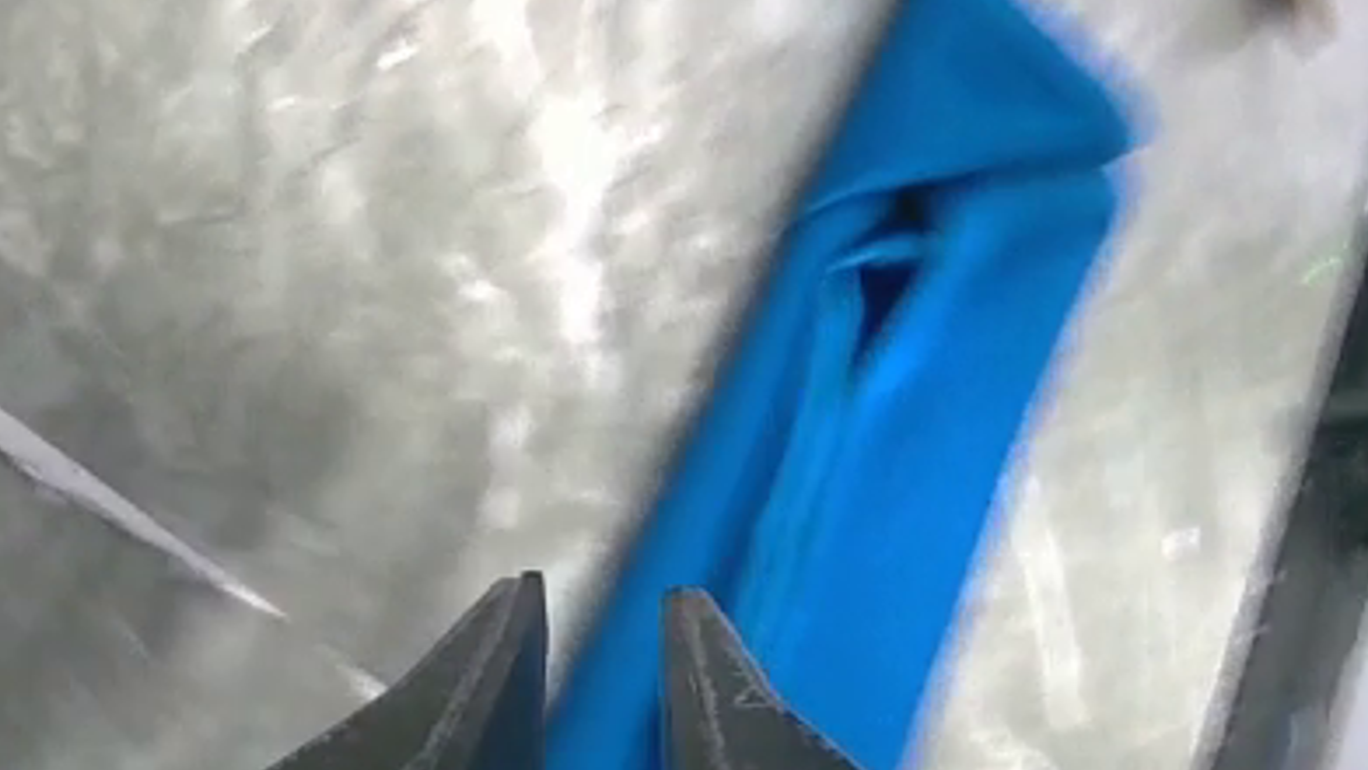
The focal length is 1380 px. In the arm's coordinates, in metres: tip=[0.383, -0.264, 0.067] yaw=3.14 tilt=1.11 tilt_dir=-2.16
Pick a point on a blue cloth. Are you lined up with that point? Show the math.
Blue cloth: pixel (823, 498)
Spot straight below the gripper: (346, 574)
Gap right in the image: about 0.091 m
Gap up in the image: about 0.006 m
Image right, in the arm's axes = (cos(yaw), sin(yaw)) = (cos(3.14), sin(3.14)) = (-1.000, 0.002)
Image up, in the arm's axes = (-sin(yaw), cos(yaw)) = (-0.002, -1.000)
Move = gap right * image right + gap up * image up = 0.091 * (-1.000, 0.002) + 0.006 * (-0.002, -1.000) = (-0.091, -0.006) m
Target = tip + move = (0.383, -0.264) + (-0.091, -0.006) = (0.292, -0.270) m
Length of the move = sqrt((-0.091)^2 + (-0.006)^2) = 0.091 m
Lined up (within 0.02 m)? 0.091 >= 0.02, so no
